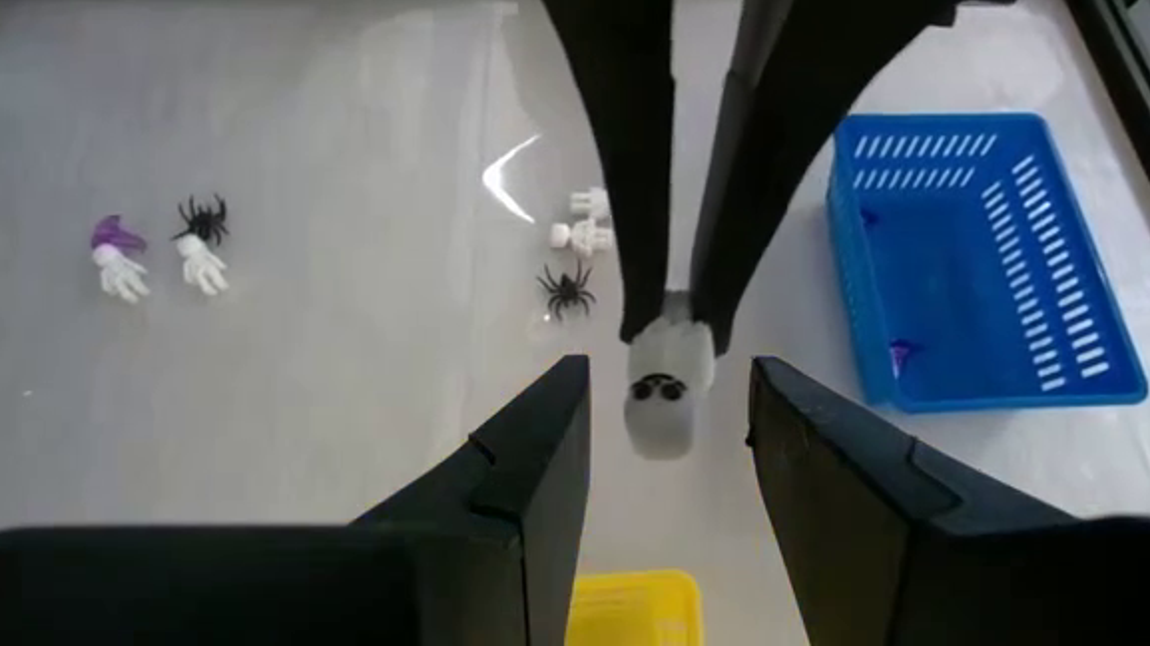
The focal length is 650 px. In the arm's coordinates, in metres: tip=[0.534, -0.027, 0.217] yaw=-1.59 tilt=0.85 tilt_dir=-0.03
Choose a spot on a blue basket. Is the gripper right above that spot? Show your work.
Blue basket: pixel (989, 270)
Where the gripper would land: (687, 394)
Gap right in the image ≈ 0.191 m
Gap up in the image ≈ 0.141 m
Image right, in the arm's axes = (cos(yaw), sin(yaw)) = (cos(-1.59), sin(-1.59)) = (-0.019, -1.000)
Image up, in the arm's axes = (-sin(yaw), cos(yaw)) = (1.000, -0.019)
Move = gap right · image right + gap up · image up = 0.191 · (-0.019, -1.000) + 0.141 · (1.000, -0.019) = (0.137, -0.194) m
Target = tip + move = (0.534, -0.027) + (0.137, -0.194) = (0.671, -0.221) m
Distance to move = √(0.137² + (-0.194)²) = 0.237 m
Lined up (within 0.02 m)? 0.237 ≥ 0.02, so no
